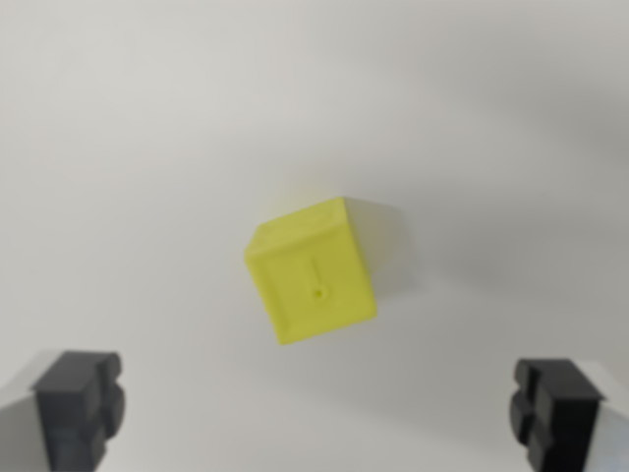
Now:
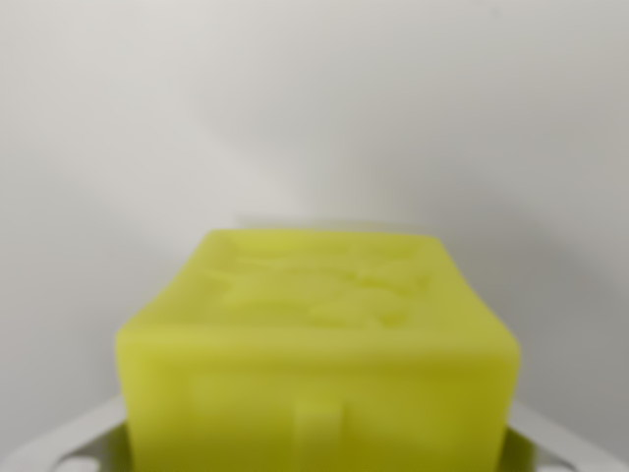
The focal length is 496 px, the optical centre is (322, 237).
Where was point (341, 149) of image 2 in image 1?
[296, 180]
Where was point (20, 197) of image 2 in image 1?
[174, 249]
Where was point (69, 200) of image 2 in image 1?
[194, 243]
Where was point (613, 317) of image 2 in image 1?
[448, 206]
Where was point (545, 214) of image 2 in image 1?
[395, 173]
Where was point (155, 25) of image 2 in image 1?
[204, 161]
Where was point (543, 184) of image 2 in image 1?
[387, 161]
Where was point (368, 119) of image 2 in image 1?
[301, 164]
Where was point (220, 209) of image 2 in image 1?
[256, 224]
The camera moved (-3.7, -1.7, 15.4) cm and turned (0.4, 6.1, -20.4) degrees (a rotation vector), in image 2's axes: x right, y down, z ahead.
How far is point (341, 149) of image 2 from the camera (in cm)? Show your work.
Match in image 1: (296, 180)
Lens distortion: small
Without the rotation = (296, 180) rotated by (-0.4, -6.1, 20.4) degrees = (265, 168)
Shift in x = 265 - 341 = -76 px
Pixels from centre = 265 - 322 = -57 px
Depth = (focal length × move right - pixels from centre × move ahead) / shift = (496 × (-3.7) - (-57) × 15.4) / (-76) = (-1835.2 - (-877.8)) / (-76) = -957.4 / (-76) = 12.6 cm
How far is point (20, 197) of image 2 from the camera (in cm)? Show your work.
Match in image 1: (174, 249)
Lens distortion: small
Without the rotation = (174, 249) rotated by (-0.4, -6.1, 20.4) degrees = (120, 189)
Shift in x = 120 - 20 = 100 px
Pixels from centre = 120 - 322 = -202 px
Depth = (focal length × move right - pixels from centre × move ahead) / shift = (496 × (-3.7) - (-202) × 15.4) / 100 = (-1835.2 - (-3110.8)) / 100 = 1275.6 / 100 = 12.8 cm
